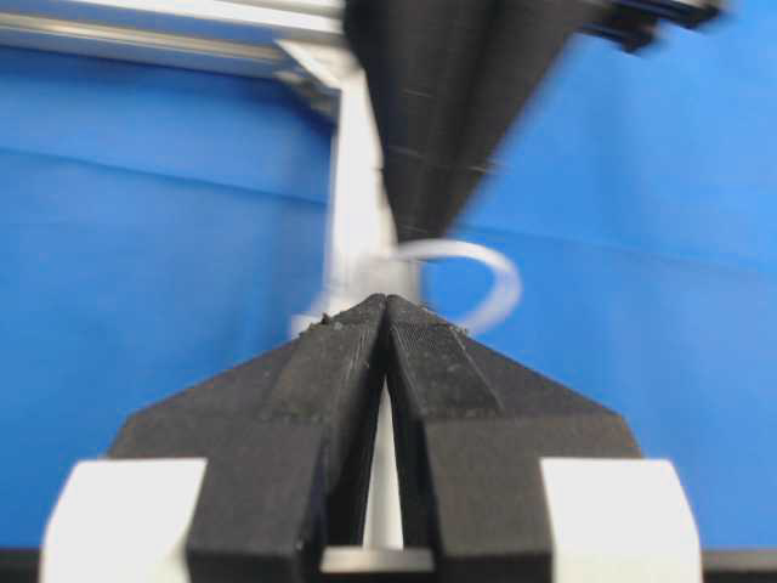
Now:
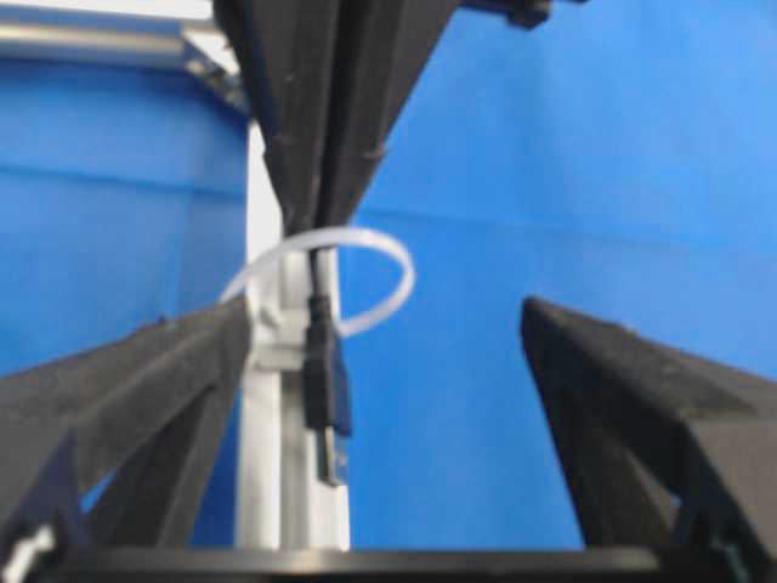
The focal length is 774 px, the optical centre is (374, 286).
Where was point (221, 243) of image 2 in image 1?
[305, 250]
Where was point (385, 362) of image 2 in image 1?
hidden
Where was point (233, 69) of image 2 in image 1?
[326, 80]
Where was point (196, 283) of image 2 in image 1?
[279, 288]
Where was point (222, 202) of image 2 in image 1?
[303, 210]
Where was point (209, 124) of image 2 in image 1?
[296, 132]
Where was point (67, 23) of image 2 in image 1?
[164, 27]
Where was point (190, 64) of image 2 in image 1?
[282, 73]
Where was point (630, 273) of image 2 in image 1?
[711, 304]
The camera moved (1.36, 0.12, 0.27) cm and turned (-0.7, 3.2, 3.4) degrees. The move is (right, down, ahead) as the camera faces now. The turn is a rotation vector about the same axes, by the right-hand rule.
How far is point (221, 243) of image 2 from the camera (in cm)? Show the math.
Match in image 1: (305, 250)
Lens distortion: small
With the camera's turn undone = (305, 250) rotated by (0.7, -3.2, -3.4) degrees = (259, 246)
Disparity in x = 259 - 221 = 38 px
Pixels from centre = 259 - 374 = -115 px
Depth = (focal length * move right - pixels from centre * move ahead) / disparity = (774 * 1.36 - (-115) * 0.27) / 38 = (1052.64 - (-31.05)) / 38 = 1083.69 / 38 = 28.5 cm
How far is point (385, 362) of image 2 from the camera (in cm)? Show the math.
Match in image 1: hidden, so can't triangulate
Depth ~ 27.0 cm
